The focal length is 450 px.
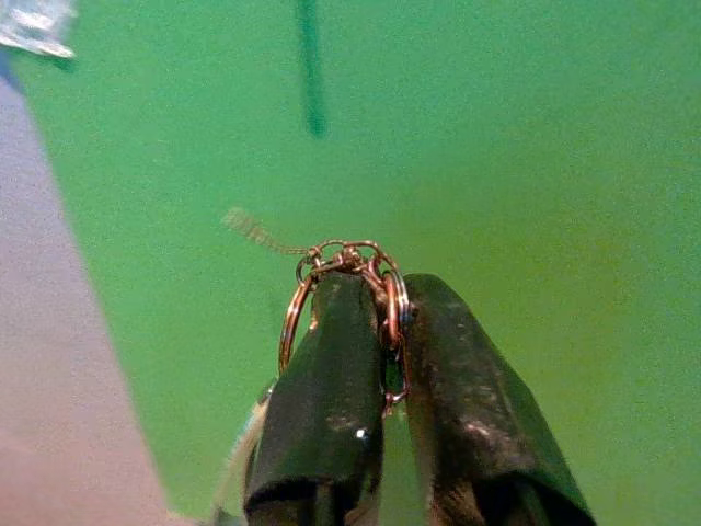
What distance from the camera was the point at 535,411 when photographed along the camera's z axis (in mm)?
62

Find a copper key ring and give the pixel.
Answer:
(341,259)

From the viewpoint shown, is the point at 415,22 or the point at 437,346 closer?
the point at 437,346

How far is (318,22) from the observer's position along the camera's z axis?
9.6 cm

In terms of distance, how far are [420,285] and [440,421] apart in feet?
0.105

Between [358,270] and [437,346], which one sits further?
[358,270]

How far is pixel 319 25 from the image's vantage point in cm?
9.7

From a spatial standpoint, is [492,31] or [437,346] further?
[492,31]

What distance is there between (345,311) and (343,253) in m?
0.024

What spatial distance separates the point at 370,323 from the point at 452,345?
1.5cm

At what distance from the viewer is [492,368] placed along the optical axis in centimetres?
6.4

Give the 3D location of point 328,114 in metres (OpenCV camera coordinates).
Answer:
(-0.005, -0.034, 0.104)

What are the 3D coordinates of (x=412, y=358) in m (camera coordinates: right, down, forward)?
(0.010, 0.016, 0.072)

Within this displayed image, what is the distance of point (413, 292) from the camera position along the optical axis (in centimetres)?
8.6

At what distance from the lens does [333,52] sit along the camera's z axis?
0.098 meters

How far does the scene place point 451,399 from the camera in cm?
6.1

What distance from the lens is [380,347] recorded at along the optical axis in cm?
7.7
